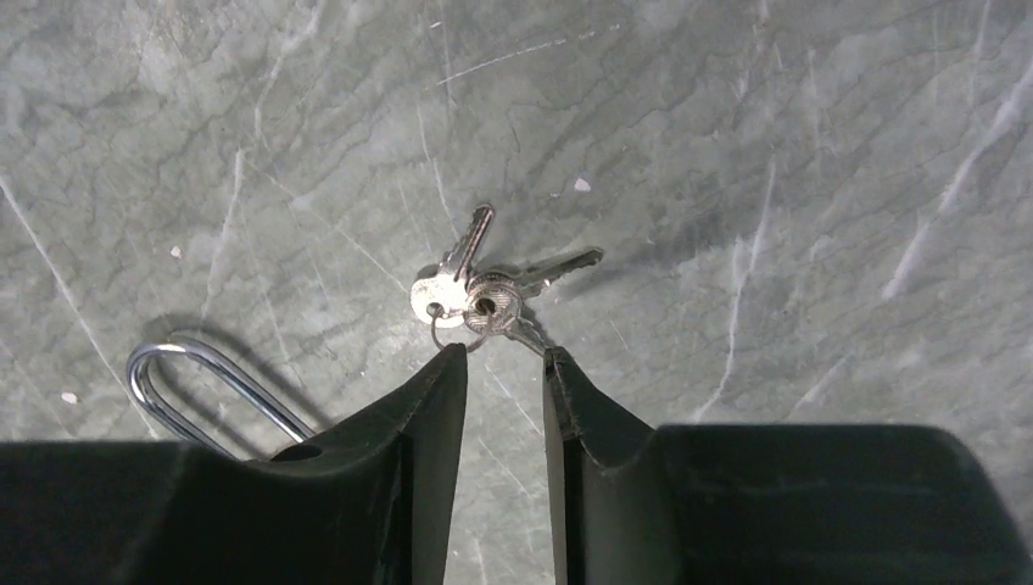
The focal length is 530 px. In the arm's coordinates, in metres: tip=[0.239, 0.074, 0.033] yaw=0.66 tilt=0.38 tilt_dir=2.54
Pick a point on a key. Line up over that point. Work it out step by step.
Key: at (439, 295)
Going straight down, the gripper lands at: (516, 315)
Error right in the image: about -0.026 m
Error up in the image: about 0.005 m
Image right, in the arm's axes = (cos(yaw), sin(yaw)) = (cos(0.66), sin(0.66)) = (0.790, 0.613)
Image up, in the arm's axes = (-sin(yaw), cos(yaw)) = (-0.613, 0.790)
Move = error right * image right + error up * image up = -0.026 * (0.790, 0.613) + 0.005 * (-0.613, 0.790) = (-0.024, -0.012) m
Goal = tip + move = (0.239, 0.074) + (-0.024, -0.012) = (0.215, 0.062) m
Length of the move = sqrt((-0.024)^2 + (-0.012)^2) = 0.027 m
Lined up already (within 0.02 m)? 0.027 >= 0.02, so no
